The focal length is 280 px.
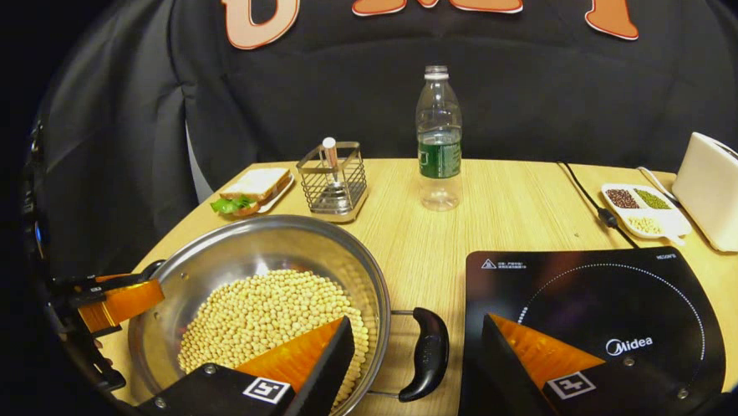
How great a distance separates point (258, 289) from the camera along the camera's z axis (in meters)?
0.29

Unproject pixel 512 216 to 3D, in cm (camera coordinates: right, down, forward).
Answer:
(21.4, 1.5, 36.0)

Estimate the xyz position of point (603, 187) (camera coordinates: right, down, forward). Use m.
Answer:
(0.413, -0.041, 0.341)

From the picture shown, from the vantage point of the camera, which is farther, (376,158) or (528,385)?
(376,158)

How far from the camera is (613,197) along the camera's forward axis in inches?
12.27

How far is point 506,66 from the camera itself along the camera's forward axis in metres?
0.44

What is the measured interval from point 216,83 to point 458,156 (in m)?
0.69

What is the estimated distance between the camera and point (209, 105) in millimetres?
611

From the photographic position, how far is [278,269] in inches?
12.22

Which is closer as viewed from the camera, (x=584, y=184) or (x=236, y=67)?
(x=584, y=184)

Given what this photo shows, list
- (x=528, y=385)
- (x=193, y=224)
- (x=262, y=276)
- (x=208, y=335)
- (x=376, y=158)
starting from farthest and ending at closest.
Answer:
(x=376, y=158) → (x=193, y=224) → (x=262, y=276) → (x=208, y=335) → (x=528, y=385)

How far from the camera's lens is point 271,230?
30.9 cm

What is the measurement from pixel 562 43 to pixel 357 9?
45.5 centimetres

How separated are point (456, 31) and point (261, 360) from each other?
0.63 metres

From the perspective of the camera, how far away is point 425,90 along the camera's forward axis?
320mm

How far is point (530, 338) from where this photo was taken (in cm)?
9.5

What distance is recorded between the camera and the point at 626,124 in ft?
1.26

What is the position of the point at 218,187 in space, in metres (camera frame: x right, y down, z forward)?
(-0.482, -0.069, 0.753)

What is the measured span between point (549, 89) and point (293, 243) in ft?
1.96

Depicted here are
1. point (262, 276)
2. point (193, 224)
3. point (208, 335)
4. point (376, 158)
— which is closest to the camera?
point (208, 335)

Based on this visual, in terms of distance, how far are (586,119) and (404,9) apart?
499 millimetres

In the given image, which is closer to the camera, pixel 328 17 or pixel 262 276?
pixel 262 276

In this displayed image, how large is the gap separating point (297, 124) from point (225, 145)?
9.91 inches
